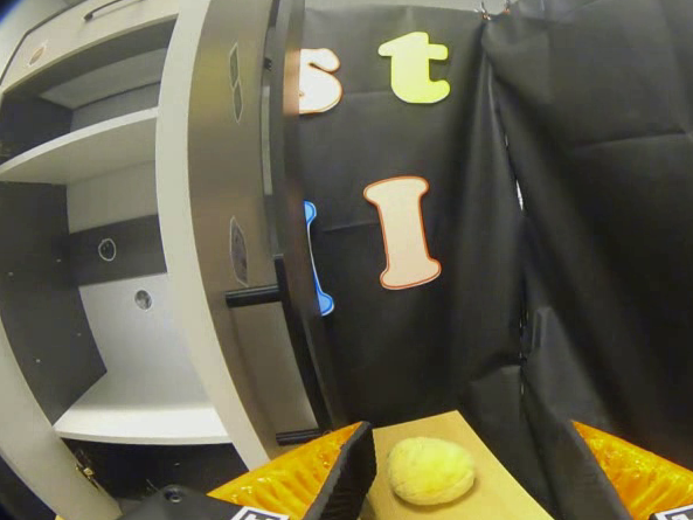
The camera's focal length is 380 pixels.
### what is distance of the point at [410, 119] to the camera
Use mm.
900 millimeters

### What's the depth to the point at [521, 126] in mm?
809 millimeters

### Tell me how far into the scene the point at [553, 115] sits, measured from the camera. Use mm.
679 millimeters

### Tell me the distance from the camera to the point at [450, 32]. Use mm.
912 millimeters

### which is nearer, the point at [295, 514] or the point at [335, 139]
the point at [295, 514]

### What's the camera depth reading for the point at [487, 317] in mm?
934 millimeters

